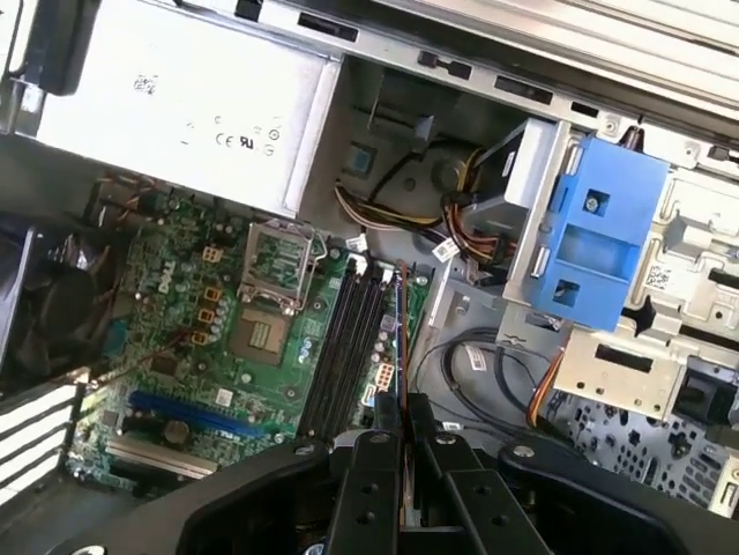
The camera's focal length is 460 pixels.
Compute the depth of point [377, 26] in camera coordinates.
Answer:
20.1 cm
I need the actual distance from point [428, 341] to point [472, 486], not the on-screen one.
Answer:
29.0 cm
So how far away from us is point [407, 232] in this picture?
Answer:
37.1 cm
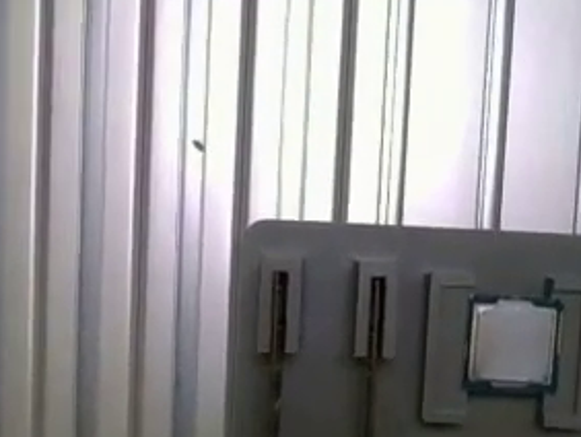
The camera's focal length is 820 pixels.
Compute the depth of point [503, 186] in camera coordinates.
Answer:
32.8 cm
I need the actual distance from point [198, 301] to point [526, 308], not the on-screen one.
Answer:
12.8 cm
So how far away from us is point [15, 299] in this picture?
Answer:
32.9 cm
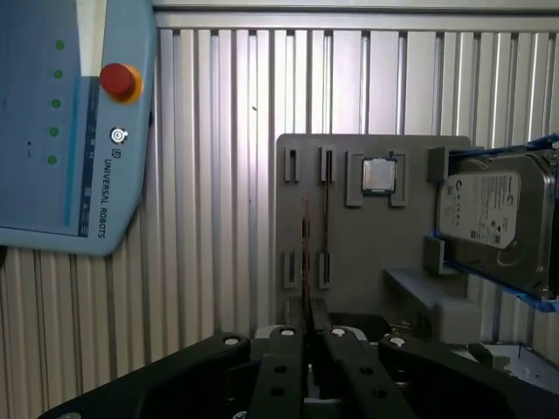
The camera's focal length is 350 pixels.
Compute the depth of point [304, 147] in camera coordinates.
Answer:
35.9 cm
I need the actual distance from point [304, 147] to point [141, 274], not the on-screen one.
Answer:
22.5 cm
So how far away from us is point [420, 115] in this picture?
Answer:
36.5 cm
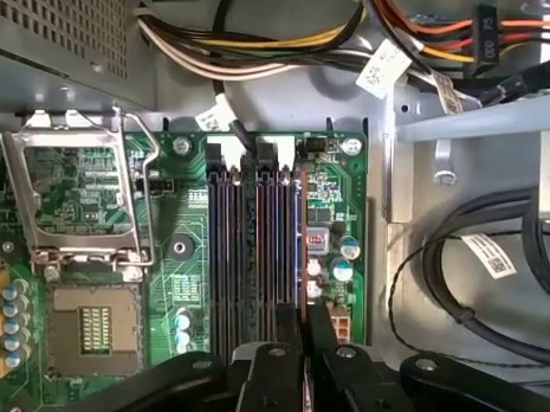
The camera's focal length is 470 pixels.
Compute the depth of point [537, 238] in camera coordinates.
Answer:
19.1 cm
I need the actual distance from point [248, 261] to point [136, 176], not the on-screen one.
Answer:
5.8 cm
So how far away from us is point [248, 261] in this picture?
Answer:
19.8 cm
